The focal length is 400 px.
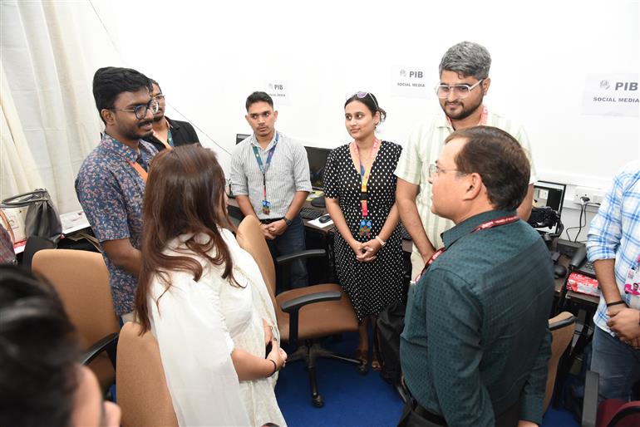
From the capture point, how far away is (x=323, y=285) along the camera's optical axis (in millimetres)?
2506

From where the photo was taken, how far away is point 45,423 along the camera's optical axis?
410 mm

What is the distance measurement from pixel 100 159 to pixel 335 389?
5.94ft

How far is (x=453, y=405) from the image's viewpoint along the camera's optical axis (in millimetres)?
1032

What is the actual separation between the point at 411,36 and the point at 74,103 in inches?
114

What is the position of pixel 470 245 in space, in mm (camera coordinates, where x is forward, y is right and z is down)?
(1017, 384, 82)

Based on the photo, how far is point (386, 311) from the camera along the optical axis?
224 cm

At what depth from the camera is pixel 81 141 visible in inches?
141

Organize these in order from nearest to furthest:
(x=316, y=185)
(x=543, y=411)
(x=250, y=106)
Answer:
(x=543, y=411), (x=250, y=106), (x=316, y=185)

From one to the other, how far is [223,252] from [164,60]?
362cm

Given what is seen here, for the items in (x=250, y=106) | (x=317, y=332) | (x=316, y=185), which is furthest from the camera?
(x=316, y=185)

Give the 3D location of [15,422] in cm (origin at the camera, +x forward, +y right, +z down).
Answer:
(39, -30, 21)

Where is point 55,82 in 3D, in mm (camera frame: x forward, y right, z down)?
(3324, -2213, -1095)

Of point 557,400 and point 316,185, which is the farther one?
point 316,185

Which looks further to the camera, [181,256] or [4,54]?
[4,54]

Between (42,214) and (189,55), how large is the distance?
87.8 inches

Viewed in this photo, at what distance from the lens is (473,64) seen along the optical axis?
171cm

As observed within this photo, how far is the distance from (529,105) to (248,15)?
101 inches

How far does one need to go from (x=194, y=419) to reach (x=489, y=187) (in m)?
1.09

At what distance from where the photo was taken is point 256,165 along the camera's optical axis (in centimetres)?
282

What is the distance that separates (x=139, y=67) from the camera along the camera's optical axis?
4.03m

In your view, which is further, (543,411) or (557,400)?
(557,400)

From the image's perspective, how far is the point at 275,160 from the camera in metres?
2.80
